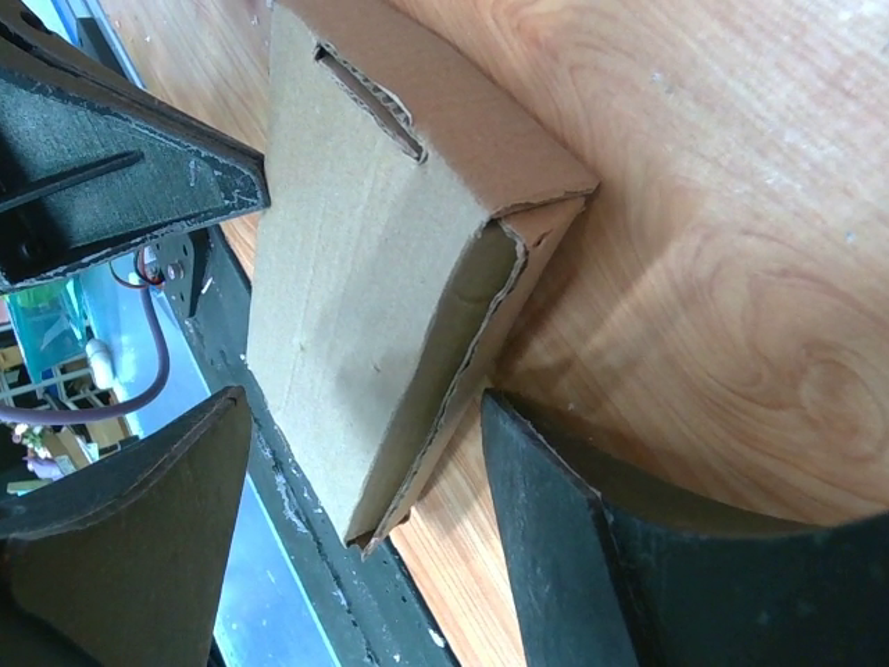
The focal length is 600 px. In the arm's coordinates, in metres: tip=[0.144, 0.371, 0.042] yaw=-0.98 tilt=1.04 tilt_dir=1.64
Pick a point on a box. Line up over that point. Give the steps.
Box: pixel (372, 306)
Spot straight below the gripper: (350, 401)
Error right in the image ≈ 0.011 m
Error up in the image ≈ 0.029 m
Image right, in the arm's axes = (cos(yaw), sin(yaw)) = (cos(-0.98), sin(-0.98)) = (0.557, -0.830)
Image up, in the arm's axes = (-sin(yaw), cos(yaw)) = (0.830, 0.557)
Move = error right · image right + error up · image up = 0.011 · (0.557, -0.830) + 0.029 · (0.830, 0.557) = (0.030, 0.007) m
Target = tip + move = (0.144, 0.371) + (0.030, 0.007) = (0.174, 0.378) m
Distance to move = √(0.030² + 0.007²) = 0.031 m
Lined up before the move (within 0.02 m)? 0.031 ≥ 0.02, so no
